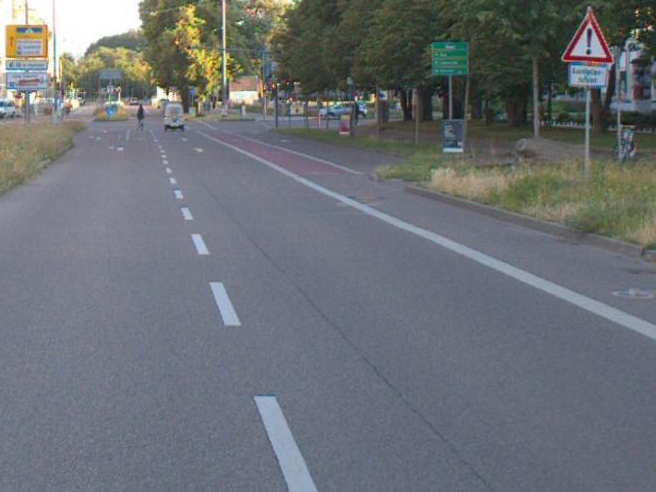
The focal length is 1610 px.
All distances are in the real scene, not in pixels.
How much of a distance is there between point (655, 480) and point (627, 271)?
33.2 feet

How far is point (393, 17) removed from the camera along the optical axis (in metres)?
61.7

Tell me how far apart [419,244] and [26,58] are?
57011 mm

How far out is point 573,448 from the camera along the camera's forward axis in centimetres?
805

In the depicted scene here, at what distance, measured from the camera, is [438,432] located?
829 centimetres

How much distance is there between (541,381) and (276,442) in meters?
2.59

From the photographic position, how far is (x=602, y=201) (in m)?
21.8

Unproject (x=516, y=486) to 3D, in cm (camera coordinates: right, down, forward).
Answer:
(79, 97, 713)

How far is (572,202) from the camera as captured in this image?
24265 mm

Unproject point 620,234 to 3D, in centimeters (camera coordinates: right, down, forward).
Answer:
(348, -15, 2011)

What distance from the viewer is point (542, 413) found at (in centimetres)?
887

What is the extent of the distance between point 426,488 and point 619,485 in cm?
85

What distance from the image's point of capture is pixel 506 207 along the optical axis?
26125mm

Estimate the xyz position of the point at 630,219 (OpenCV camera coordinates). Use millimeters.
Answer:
(3658, -333, 20361)

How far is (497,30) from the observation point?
43.6m

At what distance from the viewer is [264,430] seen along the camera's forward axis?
813 centimetres
